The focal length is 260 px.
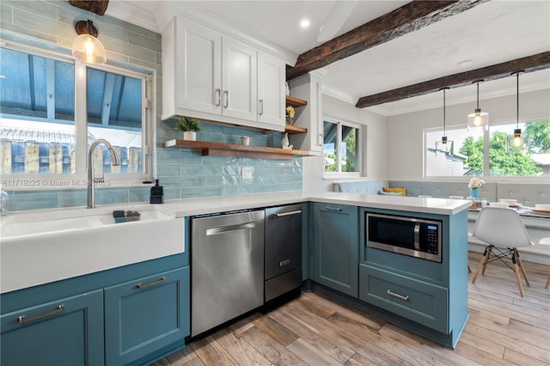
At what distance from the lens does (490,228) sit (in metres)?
2.61

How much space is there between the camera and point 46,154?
1.76m

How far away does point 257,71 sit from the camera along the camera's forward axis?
8.14 feet

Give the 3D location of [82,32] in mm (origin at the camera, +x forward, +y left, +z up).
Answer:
(1785, 1341, 1053)

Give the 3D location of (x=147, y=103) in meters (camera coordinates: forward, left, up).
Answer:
(2.15, 1.07, 0.67)

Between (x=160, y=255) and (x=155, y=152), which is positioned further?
(x=155, y=152)

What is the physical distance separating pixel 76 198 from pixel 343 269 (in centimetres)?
212

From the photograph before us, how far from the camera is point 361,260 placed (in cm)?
208

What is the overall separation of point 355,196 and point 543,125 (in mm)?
3613

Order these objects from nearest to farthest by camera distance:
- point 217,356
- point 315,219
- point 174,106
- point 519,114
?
point 217,356, point 174,106, point 315,219, point 519,114

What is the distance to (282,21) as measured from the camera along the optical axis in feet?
7.28

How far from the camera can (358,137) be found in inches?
194

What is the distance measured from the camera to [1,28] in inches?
61.2

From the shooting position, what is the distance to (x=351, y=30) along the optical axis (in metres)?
2.39

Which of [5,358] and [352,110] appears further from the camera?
[352,110]

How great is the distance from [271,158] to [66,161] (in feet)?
6.01

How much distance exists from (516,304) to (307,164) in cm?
248

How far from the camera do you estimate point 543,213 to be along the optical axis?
8.67 ft

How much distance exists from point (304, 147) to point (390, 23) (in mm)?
1444

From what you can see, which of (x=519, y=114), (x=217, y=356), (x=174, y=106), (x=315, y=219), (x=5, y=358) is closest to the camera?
(x=5, y=358)

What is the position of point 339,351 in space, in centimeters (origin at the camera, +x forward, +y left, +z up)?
(166, -42, -110)

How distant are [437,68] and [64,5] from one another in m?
3.91

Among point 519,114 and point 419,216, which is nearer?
point 419,216
